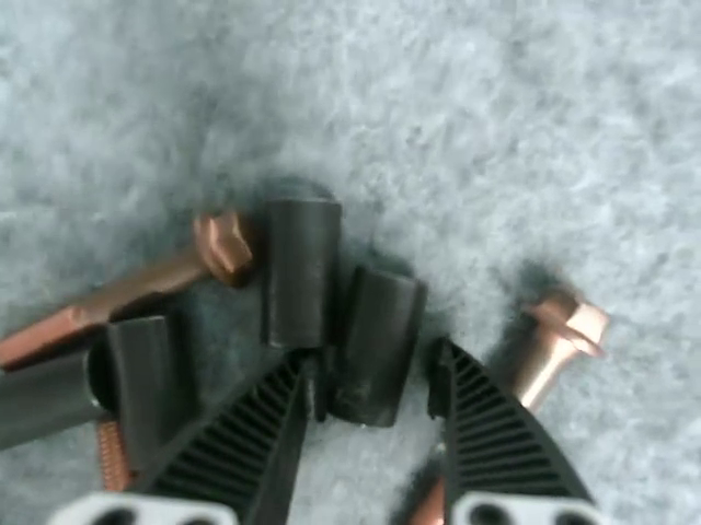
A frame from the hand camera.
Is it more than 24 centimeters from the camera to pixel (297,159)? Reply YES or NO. NO
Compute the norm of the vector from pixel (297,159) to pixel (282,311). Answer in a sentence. Pixel (297,159) and pixel (282,311) sit about 3.9 centimeters from each other.
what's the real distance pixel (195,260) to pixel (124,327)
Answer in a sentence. Taking depth into account, pixel (195,260) and pixel (124,327) are 2.2 centimeters apart.
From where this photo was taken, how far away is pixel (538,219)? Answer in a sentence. Looking through the camera, pixel (538,219) is about 11.9 centimeters away.
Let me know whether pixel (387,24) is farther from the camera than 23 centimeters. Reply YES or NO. NO
